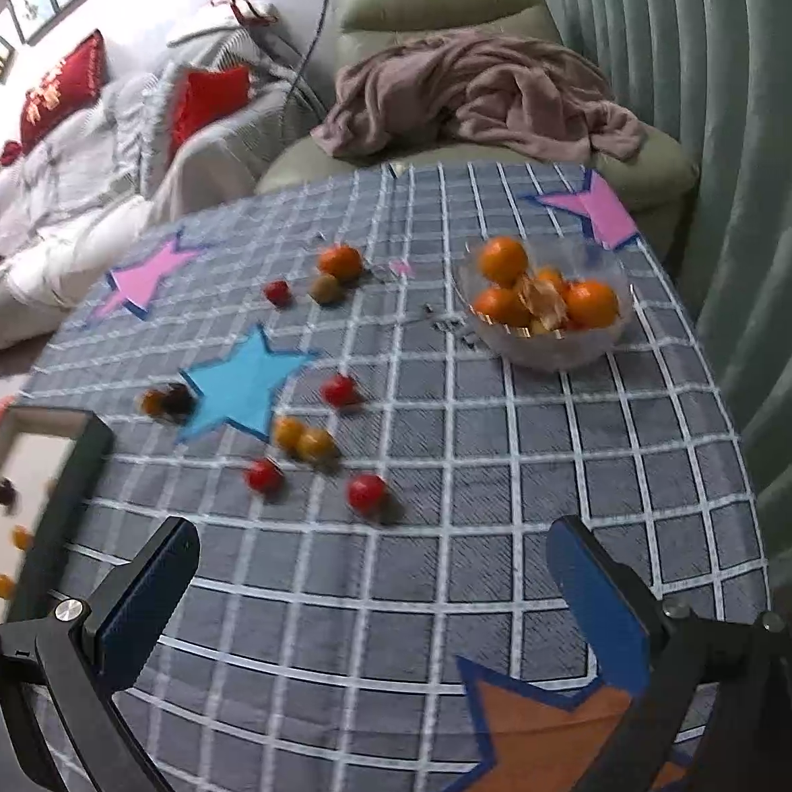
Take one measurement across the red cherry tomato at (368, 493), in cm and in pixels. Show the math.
Actual span ≈ 2.3 cm
Edge pixels: (368, 474), (368, 515)
Span in pixels = 515 - 474 = 41 px
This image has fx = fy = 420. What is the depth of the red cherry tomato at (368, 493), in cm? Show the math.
Depth = focal length · actual span / span in pixels = 420 · 2.3 / 41 = 23.6 cm
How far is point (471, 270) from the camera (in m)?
0.283
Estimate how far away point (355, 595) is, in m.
0.203
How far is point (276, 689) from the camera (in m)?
0.176
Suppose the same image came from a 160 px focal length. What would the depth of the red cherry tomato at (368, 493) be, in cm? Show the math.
Depth = focal length · actual span / span in pixels = 160 · 2.3 / 41 = 9.0 cm
